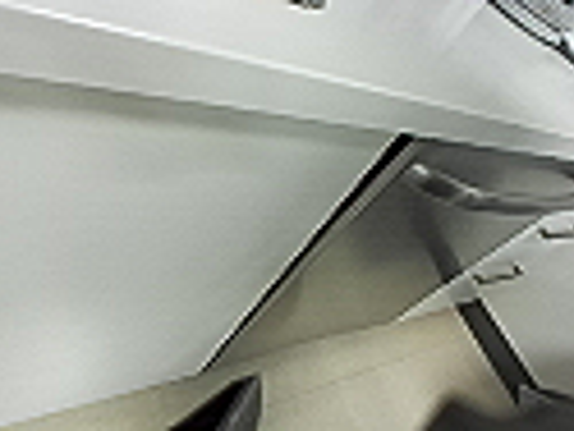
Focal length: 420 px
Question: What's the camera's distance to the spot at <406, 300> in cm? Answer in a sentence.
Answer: That's 114 centimetres.

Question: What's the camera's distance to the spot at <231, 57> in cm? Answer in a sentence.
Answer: That's 25 centimetres.

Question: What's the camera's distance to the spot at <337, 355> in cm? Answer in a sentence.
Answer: That's 125 centimetres.

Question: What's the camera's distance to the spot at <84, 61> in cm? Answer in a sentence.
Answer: That's 22 centimetres.

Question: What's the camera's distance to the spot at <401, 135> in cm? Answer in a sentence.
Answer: That's 44 centimetres.

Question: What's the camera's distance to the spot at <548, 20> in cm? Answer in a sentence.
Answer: That's 92 centimetres.

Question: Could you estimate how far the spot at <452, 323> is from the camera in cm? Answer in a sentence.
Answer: The spot at <452, 323> sits about 157 centimetres away.

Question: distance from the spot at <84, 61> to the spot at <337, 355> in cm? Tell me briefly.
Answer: Estimated: 117 centimetres.

